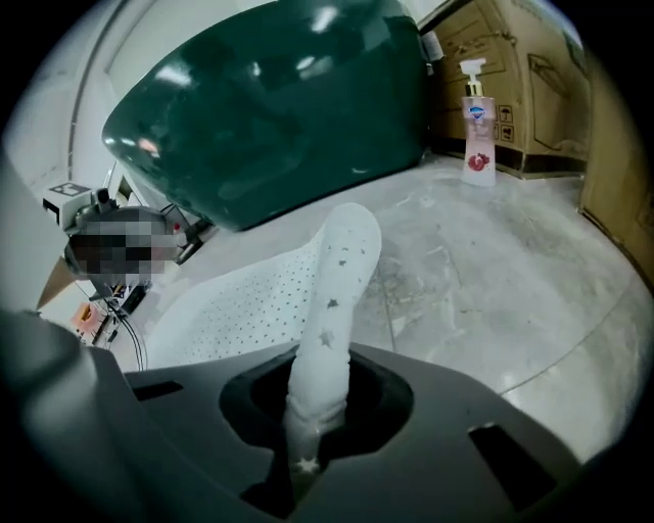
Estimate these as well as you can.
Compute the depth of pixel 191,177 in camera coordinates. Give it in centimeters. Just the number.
30.8

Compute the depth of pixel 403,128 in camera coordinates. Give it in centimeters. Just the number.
30.5

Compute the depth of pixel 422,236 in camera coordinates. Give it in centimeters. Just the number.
18.7

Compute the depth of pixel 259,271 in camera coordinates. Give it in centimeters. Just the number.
24.6

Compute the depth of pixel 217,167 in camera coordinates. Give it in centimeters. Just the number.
30.8

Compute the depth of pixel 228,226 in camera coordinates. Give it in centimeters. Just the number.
47.3

